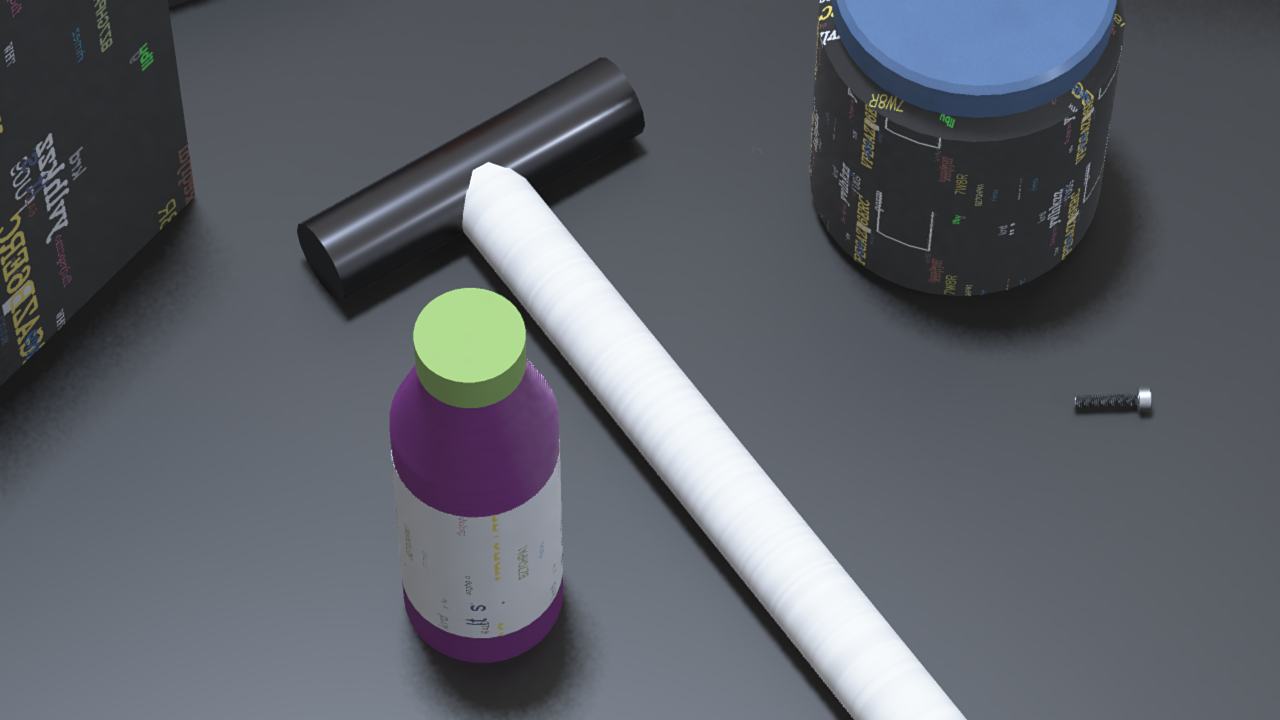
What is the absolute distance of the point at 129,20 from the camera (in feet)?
4.36

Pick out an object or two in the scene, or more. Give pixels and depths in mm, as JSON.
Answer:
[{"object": "bottle", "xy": [477, 482], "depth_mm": 1255}, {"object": "bolt", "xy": [1118, 400], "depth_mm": 1382}]

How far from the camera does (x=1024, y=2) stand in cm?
133.4

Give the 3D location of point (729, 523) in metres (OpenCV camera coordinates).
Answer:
(0.026, 0.047, 1.339)

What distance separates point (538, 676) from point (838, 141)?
0.18 meters

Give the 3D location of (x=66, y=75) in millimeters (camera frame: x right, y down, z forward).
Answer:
(-163, -81, 1316)

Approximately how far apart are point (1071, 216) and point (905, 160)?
6.8 centimetres

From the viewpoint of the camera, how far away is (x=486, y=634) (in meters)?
1.32

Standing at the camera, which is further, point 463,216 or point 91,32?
point 463,216

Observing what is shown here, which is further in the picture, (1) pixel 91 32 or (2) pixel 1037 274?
(2) pixel 1037 274

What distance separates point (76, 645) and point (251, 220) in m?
0.15

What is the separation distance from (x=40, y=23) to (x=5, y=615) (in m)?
0.18

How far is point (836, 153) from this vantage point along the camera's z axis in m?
1.38

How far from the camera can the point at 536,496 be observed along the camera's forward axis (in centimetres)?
127.4

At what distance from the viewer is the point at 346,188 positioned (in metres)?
1.43

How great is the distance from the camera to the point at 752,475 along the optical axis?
1.35 meters

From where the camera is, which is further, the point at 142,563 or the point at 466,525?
the point at 142,563

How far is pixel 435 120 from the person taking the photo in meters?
1.44
